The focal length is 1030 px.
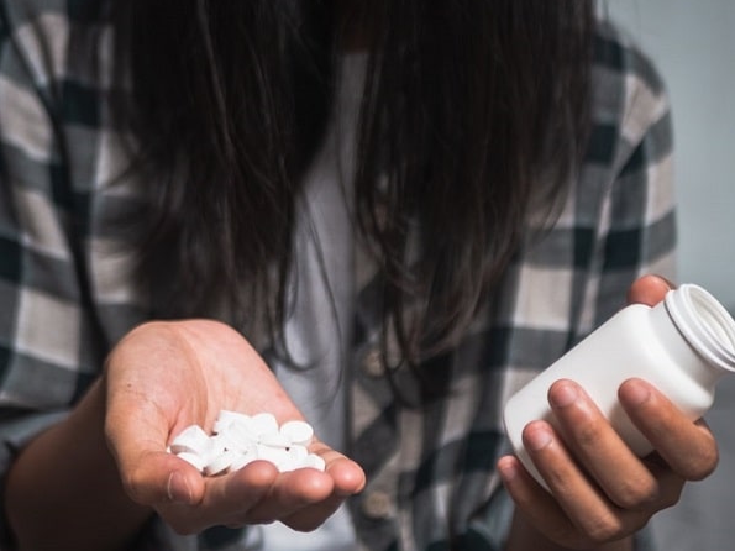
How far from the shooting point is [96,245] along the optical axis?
762 millimetres

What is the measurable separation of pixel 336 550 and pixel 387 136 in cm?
30

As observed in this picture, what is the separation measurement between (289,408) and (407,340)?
0.16 metres

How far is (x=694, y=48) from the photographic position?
5.16 ft

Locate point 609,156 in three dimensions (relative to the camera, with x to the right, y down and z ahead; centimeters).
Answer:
(19, -9, 81)

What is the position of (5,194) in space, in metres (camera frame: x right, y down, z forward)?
(-0.28, -0.06, 0.78)

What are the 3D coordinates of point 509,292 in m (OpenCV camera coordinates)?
(0.11, 0.01, 0.78)

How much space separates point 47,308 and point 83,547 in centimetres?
18

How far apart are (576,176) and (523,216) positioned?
79 mm

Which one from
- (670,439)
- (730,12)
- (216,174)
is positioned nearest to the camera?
(670,439)

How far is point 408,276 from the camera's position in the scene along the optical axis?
739 mm

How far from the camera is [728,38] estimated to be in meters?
1.56

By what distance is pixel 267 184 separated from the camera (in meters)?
0.69

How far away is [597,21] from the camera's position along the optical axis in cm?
83

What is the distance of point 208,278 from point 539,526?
1.00 feet

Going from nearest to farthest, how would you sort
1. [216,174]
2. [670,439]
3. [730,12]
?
[670,439]
[216,174]
[730,12]

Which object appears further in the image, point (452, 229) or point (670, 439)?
point (452, 229)

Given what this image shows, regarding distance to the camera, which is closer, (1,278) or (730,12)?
(1,278)

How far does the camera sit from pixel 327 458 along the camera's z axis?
0.50m

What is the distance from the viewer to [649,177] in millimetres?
829

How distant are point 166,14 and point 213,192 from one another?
13 centimetres

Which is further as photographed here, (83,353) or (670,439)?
(83,353)

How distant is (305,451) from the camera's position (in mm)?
517
